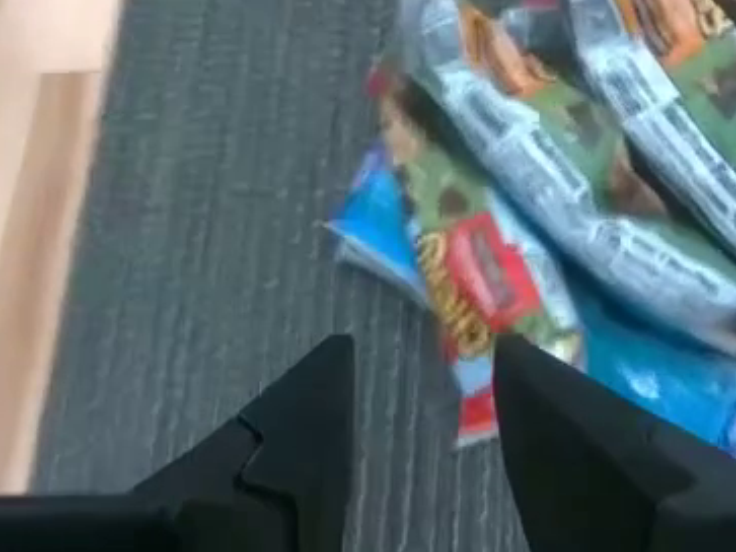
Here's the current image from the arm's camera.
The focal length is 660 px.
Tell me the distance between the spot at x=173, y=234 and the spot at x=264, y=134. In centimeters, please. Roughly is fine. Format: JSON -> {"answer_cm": 5}
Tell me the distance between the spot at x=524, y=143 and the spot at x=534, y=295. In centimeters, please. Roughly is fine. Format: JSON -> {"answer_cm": 4}
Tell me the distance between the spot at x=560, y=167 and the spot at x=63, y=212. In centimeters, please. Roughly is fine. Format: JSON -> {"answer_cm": 18}
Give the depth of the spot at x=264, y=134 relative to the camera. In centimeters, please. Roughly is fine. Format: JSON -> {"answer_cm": 23}
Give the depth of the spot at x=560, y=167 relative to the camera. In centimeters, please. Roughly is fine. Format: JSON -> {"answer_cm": 16}
